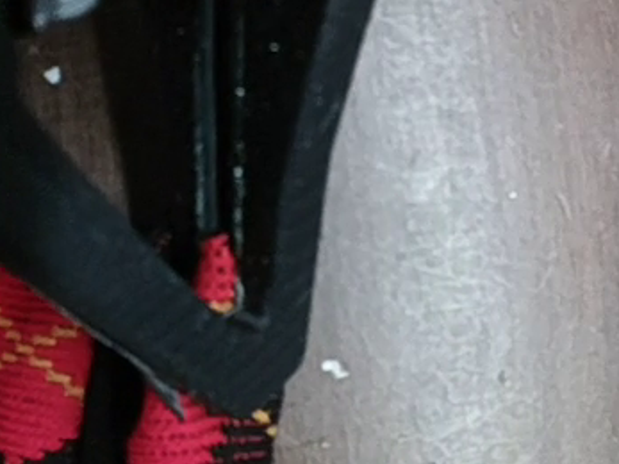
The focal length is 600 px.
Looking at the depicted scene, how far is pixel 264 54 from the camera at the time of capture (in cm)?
6.7

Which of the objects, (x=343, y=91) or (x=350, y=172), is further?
(x=350, y=172)

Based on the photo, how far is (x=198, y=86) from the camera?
7.1 centimetres

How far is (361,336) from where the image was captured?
0.106 m

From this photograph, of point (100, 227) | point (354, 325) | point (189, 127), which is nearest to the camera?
point (100, 227)

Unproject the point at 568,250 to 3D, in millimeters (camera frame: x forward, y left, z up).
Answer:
(115, -53, -4)

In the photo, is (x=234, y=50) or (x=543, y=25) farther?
(x=543, y=25)

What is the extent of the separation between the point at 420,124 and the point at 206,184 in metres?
0.051

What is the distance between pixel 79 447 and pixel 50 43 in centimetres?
7.0

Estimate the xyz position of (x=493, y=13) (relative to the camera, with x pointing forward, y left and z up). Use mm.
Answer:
(116, -38, 46)

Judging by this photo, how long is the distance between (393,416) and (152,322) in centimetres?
6.0

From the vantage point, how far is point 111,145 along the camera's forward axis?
0.100 m

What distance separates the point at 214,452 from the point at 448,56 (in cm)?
8.4

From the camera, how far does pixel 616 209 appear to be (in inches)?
4.65

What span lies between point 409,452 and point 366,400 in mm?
14

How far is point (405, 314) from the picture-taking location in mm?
108

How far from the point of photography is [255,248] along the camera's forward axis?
0.075 metres

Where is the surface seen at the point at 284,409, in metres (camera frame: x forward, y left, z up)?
(0.102, 0.004, -0.031)

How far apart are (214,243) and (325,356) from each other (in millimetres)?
38

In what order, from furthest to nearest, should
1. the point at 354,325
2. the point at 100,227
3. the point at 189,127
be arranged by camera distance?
the point at 354,325
the point at 189,127
the point at 100,227

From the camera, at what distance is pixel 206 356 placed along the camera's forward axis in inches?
2.78

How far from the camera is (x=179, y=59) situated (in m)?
0.071

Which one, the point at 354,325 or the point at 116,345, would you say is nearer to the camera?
the point at 116,345
